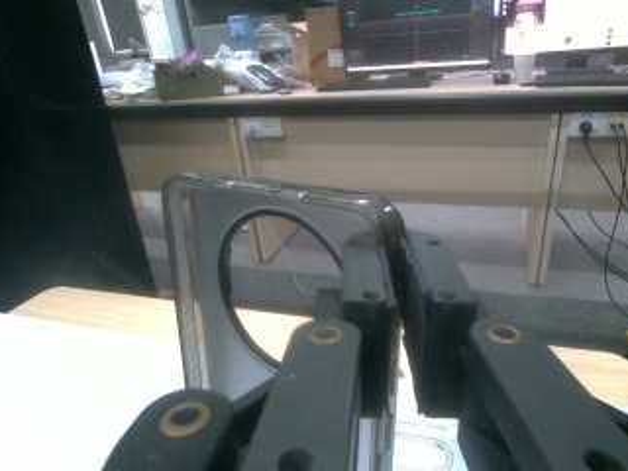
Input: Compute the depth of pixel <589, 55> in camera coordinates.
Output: 58.9 inches.
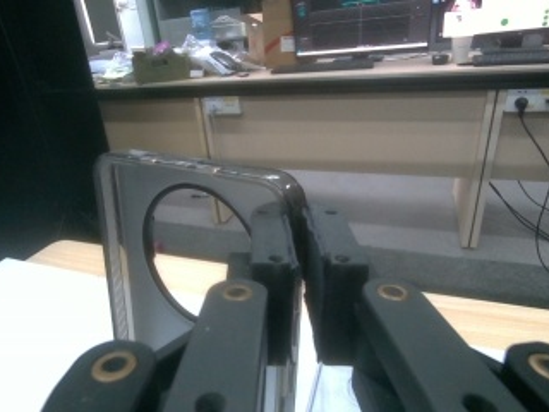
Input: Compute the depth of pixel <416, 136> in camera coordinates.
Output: 60.9 inches.
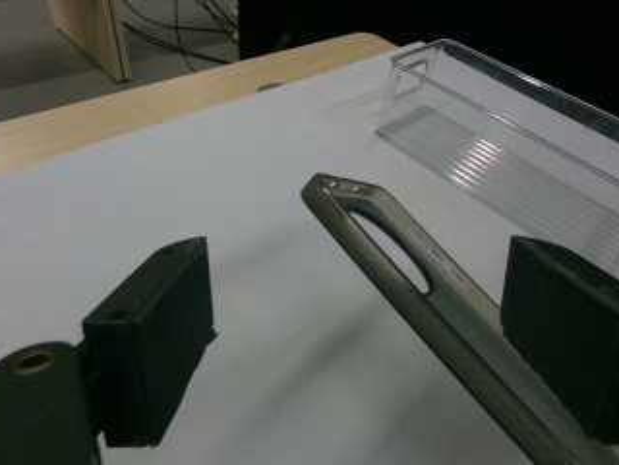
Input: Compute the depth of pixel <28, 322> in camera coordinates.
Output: 9.1 inches.
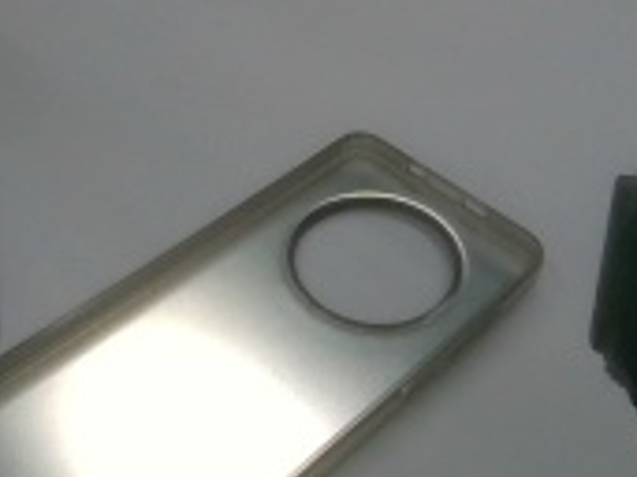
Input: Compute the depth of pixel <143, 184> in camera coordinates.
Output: 10.9 inches.
